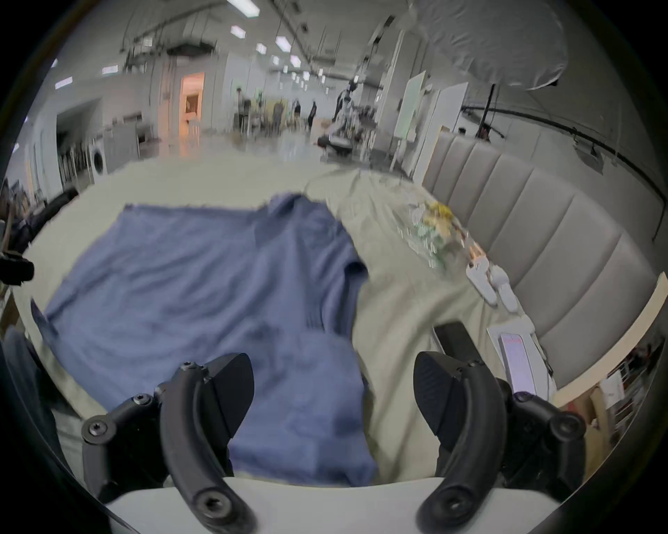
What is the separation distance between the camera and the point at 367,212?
22.90 inches

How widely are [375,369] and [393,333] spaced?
68mm

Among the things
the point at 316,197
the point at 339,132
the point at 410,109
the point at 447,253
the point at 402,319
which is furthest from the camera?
the point at 339,132

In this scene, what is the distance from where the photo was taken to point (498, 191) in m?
0.46

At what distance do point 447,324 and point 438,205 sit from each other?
1.805 feet

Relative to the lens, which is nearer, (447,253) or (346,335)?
(346,335)

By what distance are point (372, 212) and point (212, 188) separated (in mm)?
554

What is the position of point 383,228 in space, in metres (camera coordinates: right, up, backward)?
(0.136, 0.106, -0.524)

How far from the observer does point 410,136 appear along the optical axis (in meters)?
2.94

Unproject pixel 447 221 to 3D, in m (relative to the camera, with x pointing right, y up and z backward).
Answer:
(0.318, 0.127, -0.485)

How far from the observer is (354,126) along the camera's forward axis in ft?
10.72

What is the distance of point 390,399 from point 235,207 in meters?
0.55

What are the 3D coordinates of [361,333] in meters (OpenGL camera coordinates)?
(0.040, -0.096, -0.276)

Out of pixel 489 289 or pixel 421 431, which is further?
pixel 489 289

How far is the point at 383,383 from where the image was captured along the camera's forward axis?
22.0cm

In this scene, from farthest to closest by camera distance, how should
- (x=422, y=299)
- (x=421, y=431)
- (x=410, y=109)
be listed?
(x=410, y=109)
(x=422, y=299)
(x=421, y=431)

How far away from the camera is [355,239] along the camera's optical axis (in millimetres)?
459

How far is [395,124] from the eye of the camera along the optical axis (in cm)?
326.1

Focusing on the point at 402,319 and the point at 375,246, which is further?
the point at 375,246

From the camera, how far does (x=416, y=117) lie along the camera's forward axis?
2.78 metres

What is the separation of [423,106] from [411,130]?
1.738 feet

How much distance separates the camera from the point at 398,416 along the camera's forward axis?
188 mm

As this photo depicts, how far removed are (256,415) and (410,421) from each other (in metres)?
0.18
